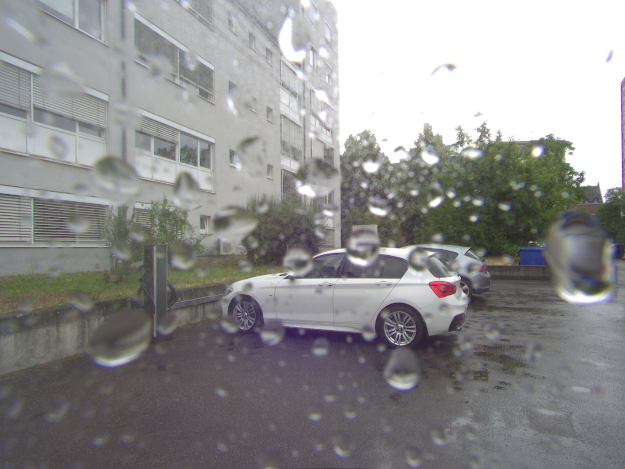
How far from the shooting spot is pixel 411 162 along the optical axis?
4140 centimetres

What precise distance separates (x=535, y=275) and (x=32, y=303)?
14.6m

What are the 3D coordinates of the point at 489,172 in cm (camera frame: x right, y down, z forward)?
(1030, -347, 2186)

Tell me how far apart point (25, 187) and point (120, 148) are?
10.1ft

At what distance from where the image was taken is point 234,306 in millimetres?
6600

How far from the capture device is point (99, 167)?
12.0 metres

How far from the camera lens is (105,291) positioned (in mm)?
6718

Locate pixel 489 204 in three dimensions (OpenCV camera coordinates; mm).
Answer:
(10504, -1721, 22246)

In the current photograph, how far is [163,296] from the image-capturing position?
19.9 ft

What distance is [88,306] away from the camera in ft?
18.0

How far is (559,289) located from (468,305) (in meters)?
8.86

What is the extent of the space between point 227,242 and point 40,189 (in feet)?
24.2

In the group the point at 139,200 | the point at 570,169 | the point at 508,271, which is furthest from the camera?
the point at 570,169

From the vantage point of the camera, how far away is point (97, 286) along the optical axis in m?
7.30

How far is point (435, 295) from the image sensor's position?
529 centimetres

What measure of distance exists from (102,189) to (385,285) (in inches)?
391

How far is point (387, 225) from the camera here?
2564 centimetres

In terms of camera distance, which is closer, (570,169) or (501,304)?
(501,304)

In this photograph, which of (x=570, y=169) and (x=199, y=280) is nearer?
(x=199, y=280)

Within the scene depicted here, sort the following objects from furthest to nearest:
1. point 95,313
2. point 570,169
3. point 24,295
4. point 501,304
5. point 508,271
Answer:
point 570,169 → point 508,271 → point 501,304 → point 24,295 → point 95,313

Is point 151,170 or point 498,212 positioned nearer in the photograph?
point 151,170

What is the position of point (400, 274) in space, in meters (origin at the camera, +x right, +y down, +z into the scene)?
(1.29, 0.56, 5.53)

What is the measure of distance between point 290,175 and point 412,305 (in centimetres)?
1907
